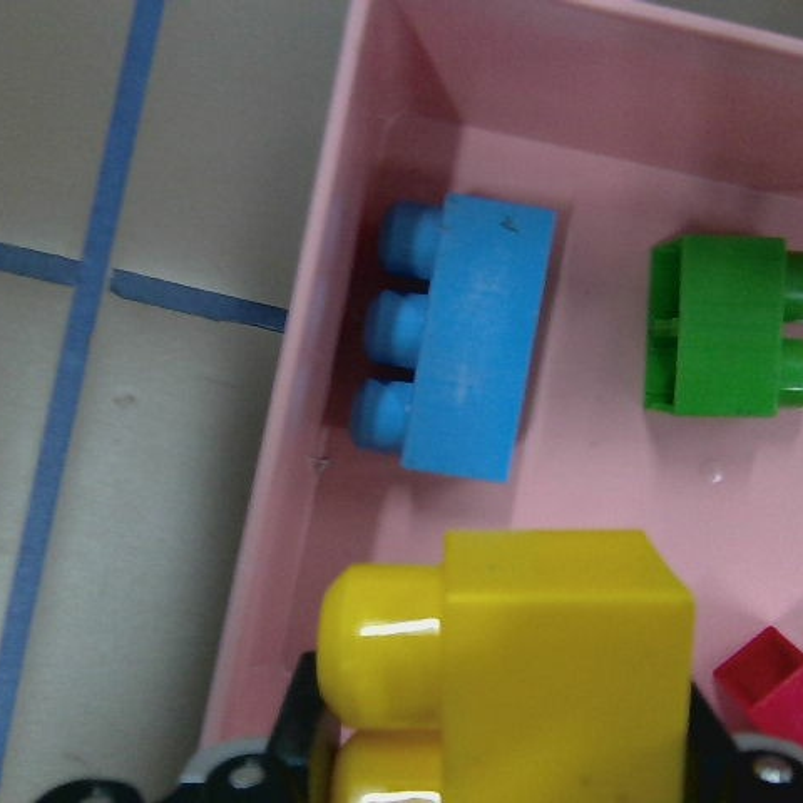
Give the lateral move that would center the gripper on the pink box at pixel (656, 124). Give it in mm. Count left as positive. -57
Based on the wrist camera, what up or down move of the end effector aligns it with the pink box, in mm? Positive means up. 136
Would the hand remain short of the pink box following a 59 millimetres forward move along its axis? Yes
